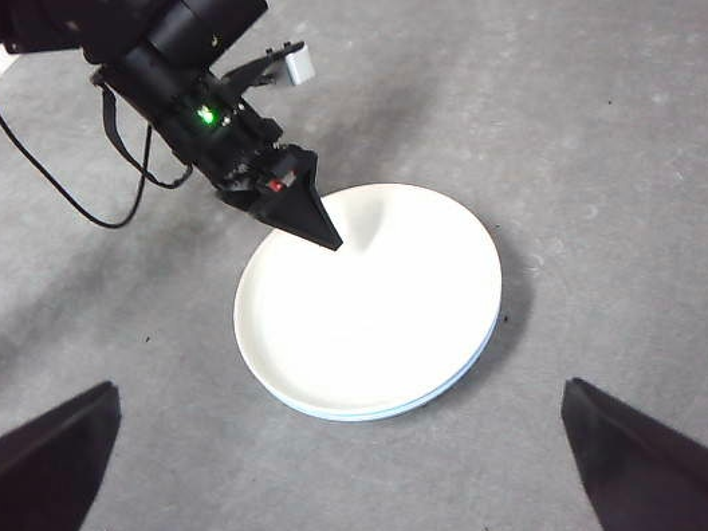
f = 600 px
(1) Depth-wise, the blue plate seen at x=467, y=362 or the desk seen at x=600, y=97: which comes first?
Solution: The blue plate
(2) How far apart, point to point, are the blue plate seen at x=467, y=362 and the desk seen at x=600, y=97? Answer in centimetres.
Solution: 30.1 centimeters
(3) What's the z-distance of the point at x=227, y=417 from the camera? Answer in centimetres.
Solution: 46.1 centimeters
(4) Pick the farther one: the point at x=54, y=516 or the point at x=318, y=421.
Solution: The point at x=318, y=421
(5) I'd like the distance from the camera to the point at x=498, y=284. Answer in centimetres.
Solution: 42.9 centimeters
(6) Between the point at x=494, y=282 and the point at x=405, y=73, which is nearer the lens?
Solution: The point at x=494, y=282
